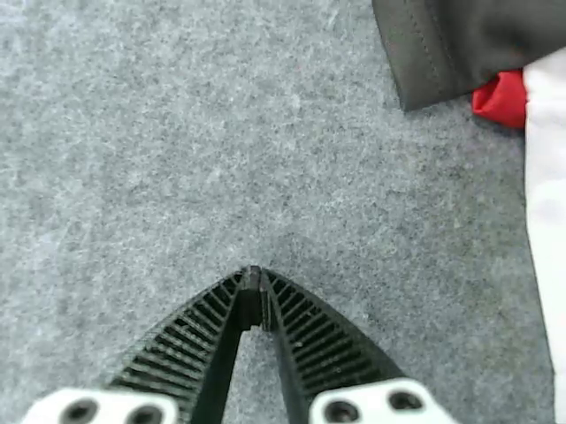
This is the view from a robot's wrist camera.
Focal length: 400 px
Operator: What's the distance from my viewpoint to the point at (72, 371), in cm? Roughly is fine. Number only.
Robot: 13
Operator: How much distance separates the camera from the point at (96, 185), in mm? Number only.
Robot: 142
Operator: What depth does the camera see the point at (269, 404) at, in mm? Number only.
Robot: 132
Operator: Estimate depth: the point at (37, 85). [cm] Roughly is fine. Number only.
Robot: 15
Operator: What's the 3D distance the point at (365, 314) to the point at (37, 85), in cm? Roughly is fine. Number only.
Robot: 14
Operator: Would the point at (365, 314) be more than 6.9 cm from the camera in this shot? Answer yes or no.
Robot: yes
